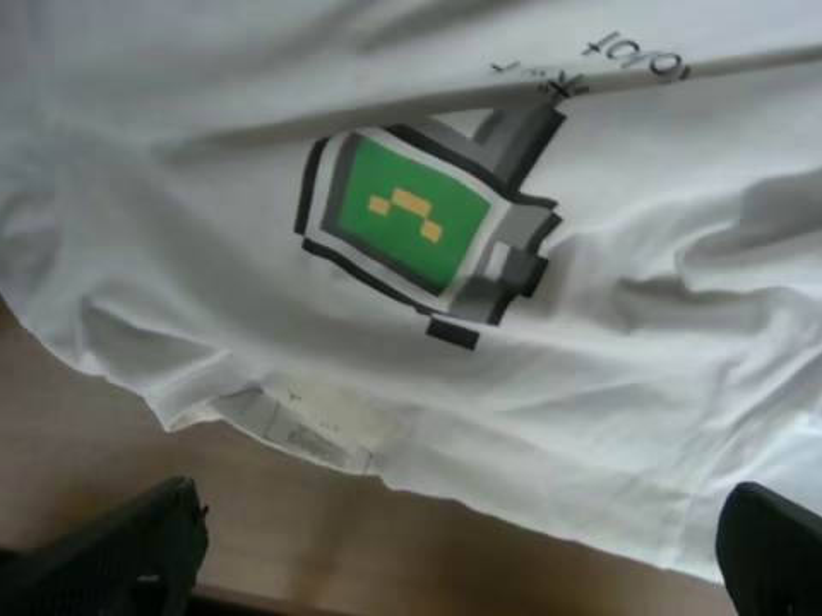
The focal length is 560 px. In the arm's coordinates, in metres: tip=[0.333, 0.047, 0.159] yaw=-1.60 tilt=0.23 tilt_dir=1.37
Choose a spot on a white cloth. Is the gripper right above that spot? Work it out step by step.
White cloth: pixel (780, 189)
Going straight down, the gripper lands at: (547, 243)
Offset right in the image: about 0.090 m
Offset up in the image: about 0.029 m
Image right, in the arm's axes = (cos(yaw), sin(yaw)) = (cos(-1.60), sin(-1.60)) = (-0.029, -1.000)
Image up, in the arm's axes = (-sin(yaw), cos(yaw)) = (1.000, -0.029)
Move = offset right * image right + offset up * image up = 0.090 * (-0.029, -1.000) + 0.029 * (1.000, -0.029) = (0.026, -0.091) m
Goal = tip + move = (0.333, 0.047) + (0.026, -0.091) = (0.359, -0.044) m
Distance to move = sqrt(0.026^2 + (-0.091)^2) = 0.095 m
Lined up (within 0.02 m)? 0.095 >= 0.02, so no
